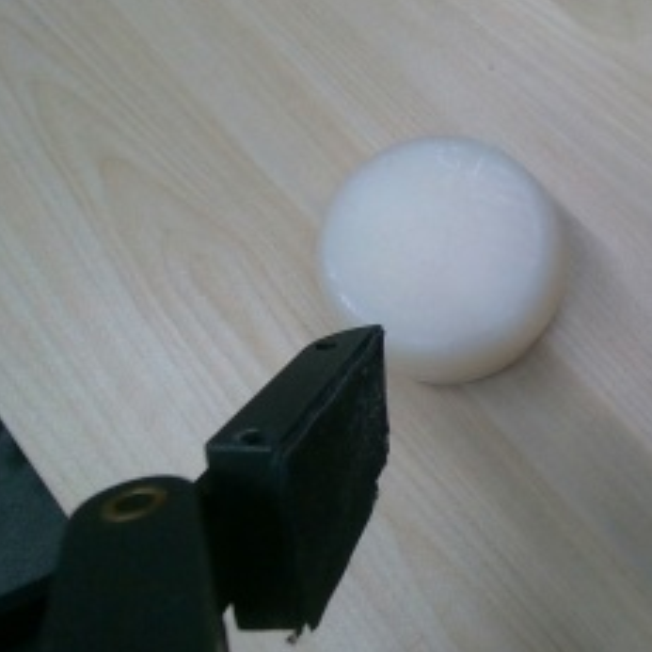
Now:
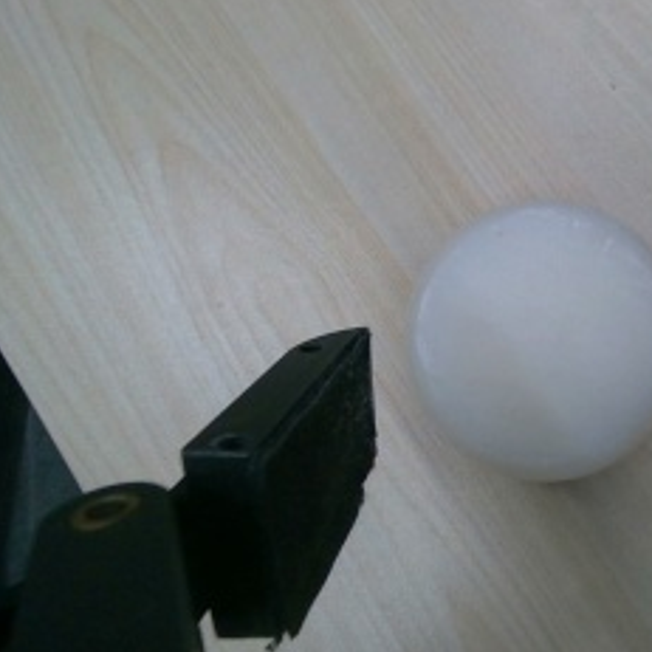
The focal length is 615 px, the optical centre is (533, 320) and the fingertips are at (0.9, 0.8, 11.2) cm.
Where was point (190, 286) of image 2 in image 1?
[132, 273]
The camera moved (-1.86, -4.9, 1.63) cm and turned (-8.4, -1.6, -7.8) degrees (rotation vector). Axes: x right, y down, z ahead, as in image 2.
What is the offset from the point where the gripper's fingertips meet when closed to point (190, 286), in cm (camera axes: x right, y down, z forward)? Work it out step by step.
Match in image 1: (132, 273)
Lens distortion: small
With the camera's turn undone = (132, 273) rotated by (8.4, 1.6, 7.8) degrees = (161, 128)
Parallax in y = 128 − 286 = -158 px
Pixels from centre = 128 − 320 = -192 px
Depth = (focal length × move down − pixels from centre × move ahead) ÷ parallax = (615 × (-4.9) − (-192) × 1.63) ÷ (-158) = (-3013.5 − (-312.96)) ÷ (-158) = -2700.54 ÷ (-158) = 17.1 cm
Right of the camera = (x − centre x) × depth ÷ focal length = (190 − 533) × 17.1 ÷ 615 = -9.5 cm
Down from the camera = (y − centre y) × depth ÷ focal length = (286 − 320) × 17.1 ÷ 615 = -0.9 cm
Offset = (right, down, depth) − fingertips = (-9.5, -0.9, 17.1) − (0.9, 0.8, 11.2) = (-10.4, -1.7, 5.9) cm
Is that point where the fingertips would close? no
